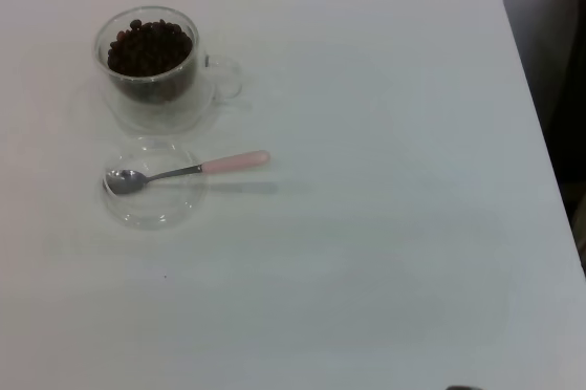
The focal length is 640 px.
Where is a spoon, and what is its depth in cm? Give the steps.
Position in the image: (124, 182)
Endpoints: (106, 184), (265, 163)
Size in the image = sqrt((265 - 106)**2 + (184 - 163)**2) = 160 px
Actual size ~ 13.8 cm
Distance from the camera = focal length * actual size / size in the image = 640 * 13.8 / 160 = 55.2 cm
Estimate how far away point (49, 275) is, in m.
0.51
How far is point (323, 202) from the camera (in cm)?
55.2
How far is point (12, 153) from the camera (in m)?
0.57
